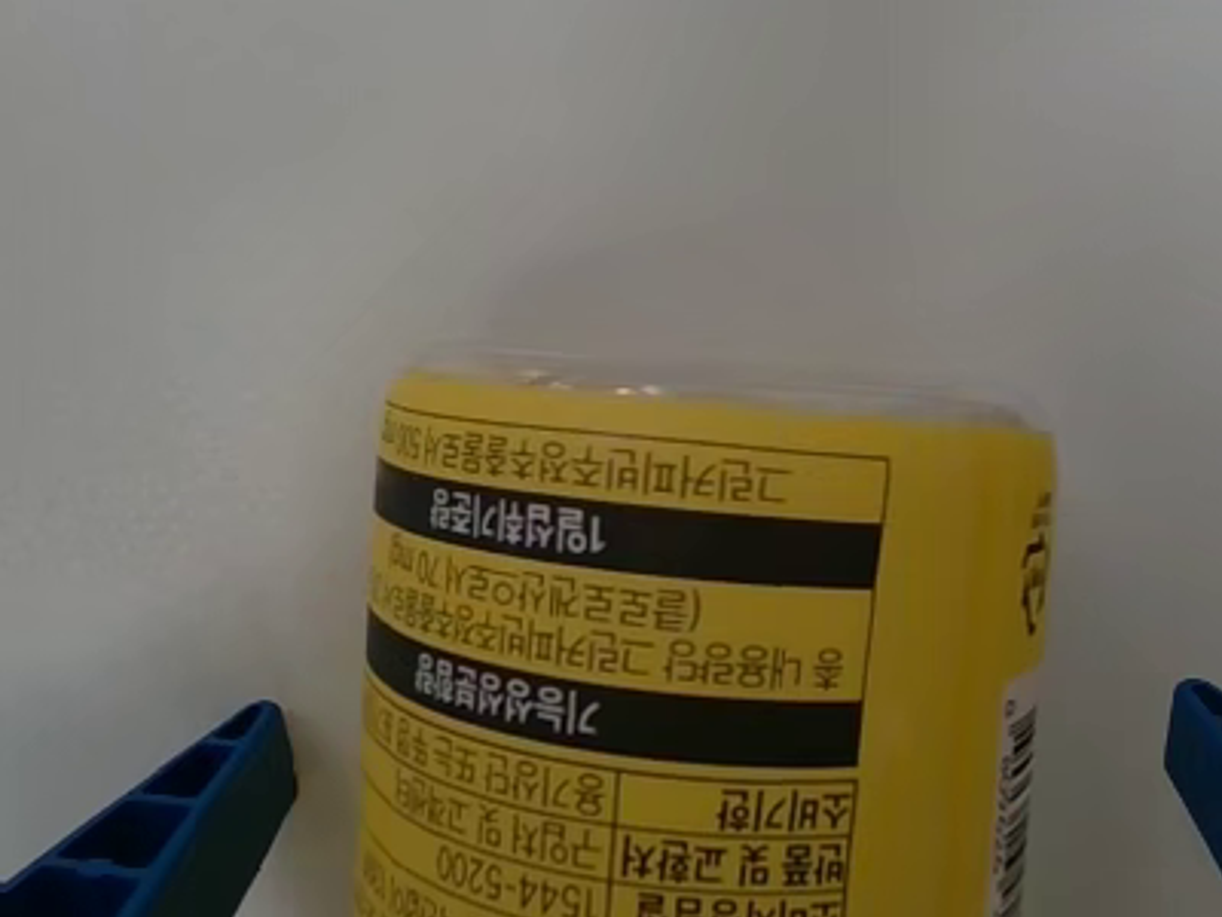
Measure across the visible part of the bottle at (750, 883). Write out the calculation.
True size ≈ 5.7 cm
Opposite edges: (358, 860), (1020, 899)
Size in pixels = √((1020 − 358)² + (899 − 860)²) = 663 px
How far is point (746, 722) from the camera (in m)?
0.087
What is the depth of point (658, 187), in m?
0.150
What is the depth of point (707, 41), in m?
0.150
